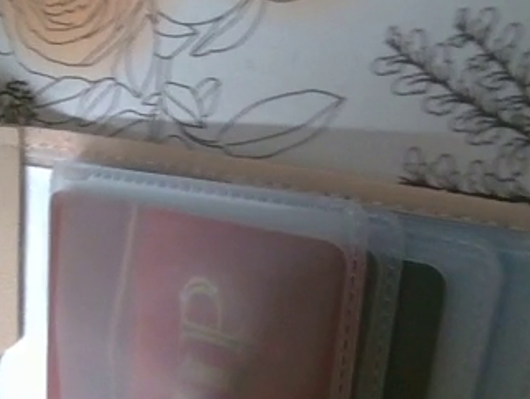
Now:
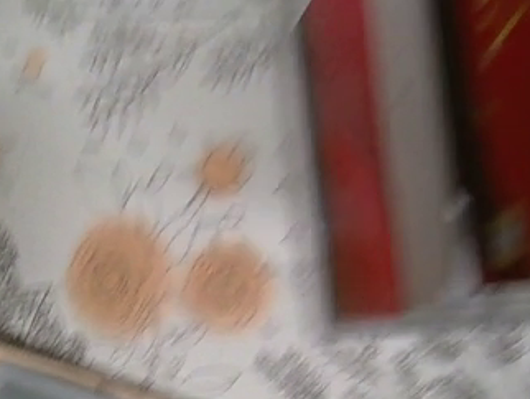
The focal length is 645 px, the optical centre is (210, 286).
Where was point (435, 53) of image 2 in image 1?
out of view
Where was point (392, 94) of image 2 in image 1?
out of view
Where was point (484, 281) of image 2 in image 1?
out of view
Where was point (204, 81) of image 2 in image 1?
out of view
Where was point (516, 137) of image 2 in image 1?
out of view
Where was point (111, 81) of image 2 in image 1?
out of view
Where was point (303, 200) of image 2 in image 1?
out of view
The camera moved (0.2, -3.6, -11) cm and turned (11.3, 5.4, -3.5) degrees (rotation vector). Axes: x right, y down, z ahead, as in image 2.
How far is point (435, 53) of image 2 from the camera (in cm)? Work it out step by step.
In image 1: out of view, so can't triangulate
Depth by eye ≈ 13.4 cm
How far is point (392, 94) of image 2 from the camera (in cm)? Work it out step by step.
In image 1: out of view, so can't triangulate
Depth by eye ≈ 13.5 cm
